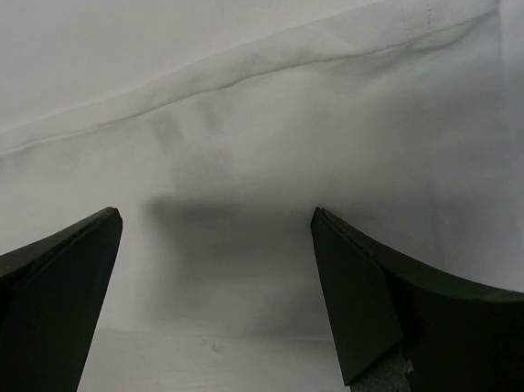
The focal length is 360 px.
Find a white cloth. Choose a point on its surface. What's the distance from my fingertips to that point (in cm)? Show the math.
Where the fingertips would meet: pixel (216, 218), depth ≈ 14.9 cm
White cloth: pixel (364, 112), depth ≈ 13.3 cm
Forward = object depth - fingertip depth = 13.3 - 14.9 = -1.6 cm
Right of the fingertips ≈ 5.6 cm
Down from the fingertips ≈ -4.1 cm
Straight-line distance = √(forward² + right² + down²) = √((-1.6)² + 5.6² + (-4.1)²) = 7.1 cm
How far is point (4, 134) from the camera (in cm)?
18.5
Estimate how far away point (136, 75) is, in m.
0.155
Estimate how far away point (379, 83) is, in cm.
12.9
